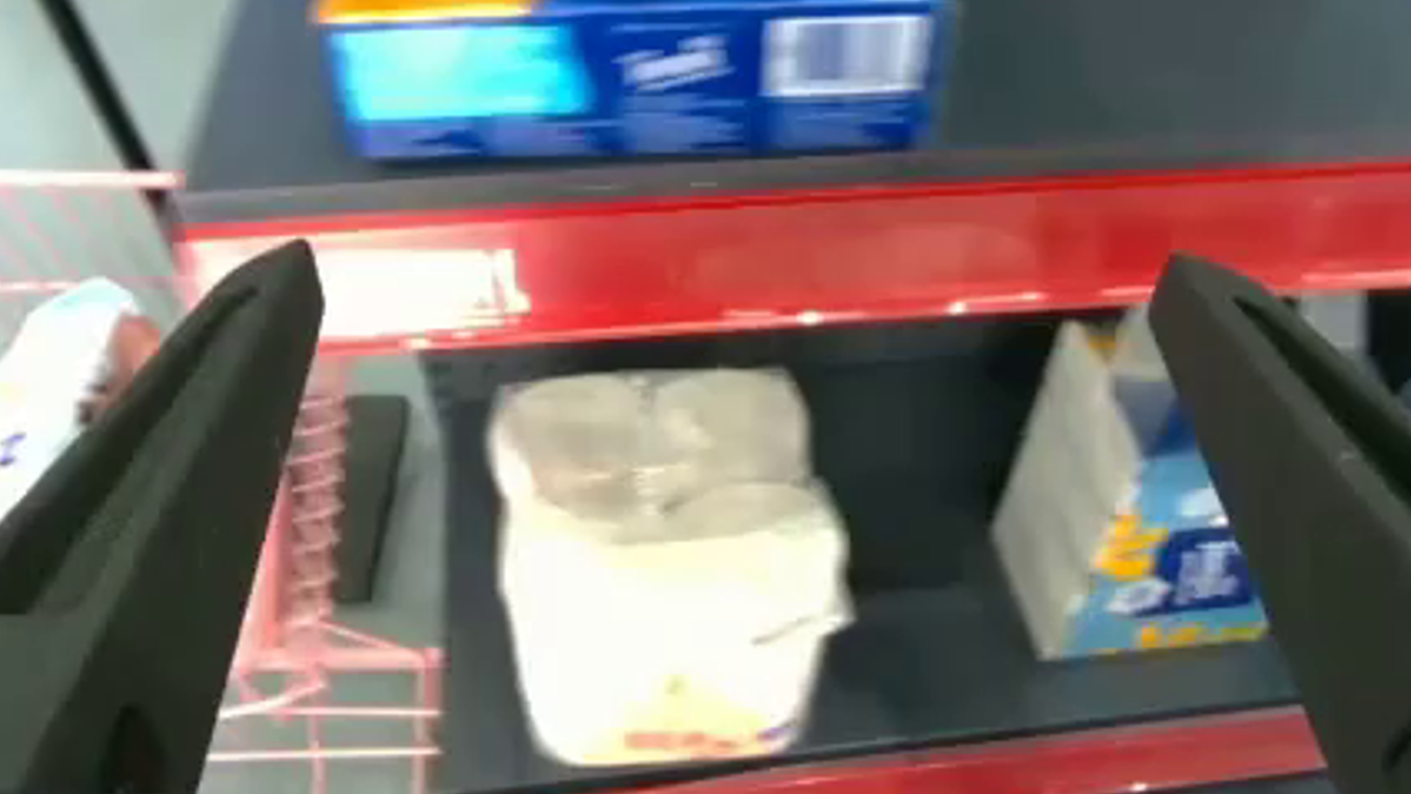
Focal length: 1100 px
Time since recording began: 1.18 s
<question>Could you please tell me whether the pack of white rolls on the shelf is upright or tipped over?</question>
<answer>Standing upright</answer>
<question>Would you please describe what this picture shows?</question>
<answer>A slightly blurry view between two dark gripper fingers shows dark shelves with red edges holding a pack of white rolls, a blue box and a light blue and white pack, with pinkish-red wire racks on the left.</answer>
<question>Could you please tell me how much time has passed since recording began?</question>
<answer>1.18 s have passed since recording began.</answer>
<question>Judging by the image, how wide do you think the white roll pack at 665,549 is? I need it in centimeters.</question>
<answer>approximately 15.9 cm</answer>
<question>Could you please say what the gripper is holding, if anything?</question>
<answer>The gripper is open and isn't holding anything.</answer>
